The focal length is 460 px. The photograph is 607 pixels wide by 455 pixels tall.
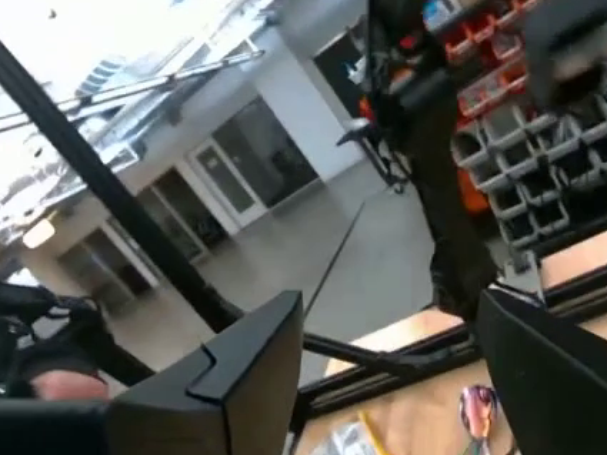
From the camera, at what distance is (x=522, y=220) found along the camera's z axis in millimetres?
2135

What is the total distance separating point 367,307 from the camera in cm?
307.4

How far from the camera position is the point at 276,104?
5684 millimetres

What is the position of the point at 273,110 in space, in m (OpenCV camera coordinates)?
(-0.355, -1.438, 5.719)

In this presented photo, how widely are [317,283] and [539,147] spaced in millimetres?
2365

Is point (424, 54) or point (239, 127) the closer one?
point (424, 54)

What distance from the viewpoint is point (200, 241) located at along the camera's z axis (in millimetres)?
5777

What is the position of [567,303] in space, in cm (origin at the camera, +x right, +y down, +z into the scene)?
(36.0, 10.3, 59.4)

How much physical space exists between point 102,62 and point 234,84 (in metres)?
1.55

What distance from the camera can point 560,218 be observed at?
80.98 inches

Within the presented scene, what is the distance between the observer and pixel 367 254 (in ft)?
12.88

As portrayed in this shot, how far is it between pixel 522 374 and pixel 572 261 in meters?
0.70

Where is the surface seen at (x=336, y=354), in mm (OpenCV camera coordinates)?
(52, 198, 713)

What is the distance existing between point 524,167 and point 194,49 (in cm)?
408.7

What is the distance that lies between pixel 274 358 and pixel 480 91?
2.25 metres

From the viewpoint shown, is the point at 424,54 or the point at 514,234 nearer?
the point at 424,54

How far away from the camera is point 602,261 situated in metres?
0.62

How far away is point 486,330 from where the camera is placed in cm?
9.8

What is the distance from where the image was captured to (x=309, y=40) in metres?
5.33

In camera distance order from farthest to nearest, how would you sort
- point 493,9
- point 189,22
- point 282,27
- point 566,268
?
point 282,27
point 189,22
point 493,9
point 566,268

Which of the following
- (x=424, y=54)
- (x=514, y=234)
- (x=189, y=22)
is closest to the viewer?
(x=424, y=54)

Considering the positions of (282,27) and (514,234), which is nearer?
(514,234)

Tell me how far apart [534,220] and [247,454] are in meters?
2.32
